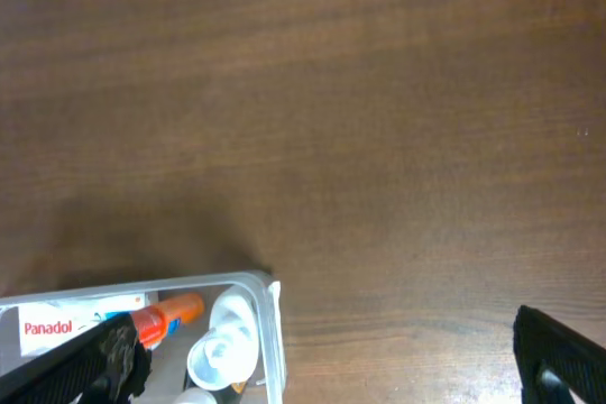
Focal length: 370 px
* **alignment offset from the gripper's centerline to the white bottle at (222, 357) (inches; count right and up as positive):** [-2, -4]
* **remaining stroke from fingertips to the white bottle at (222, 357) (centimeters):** 8
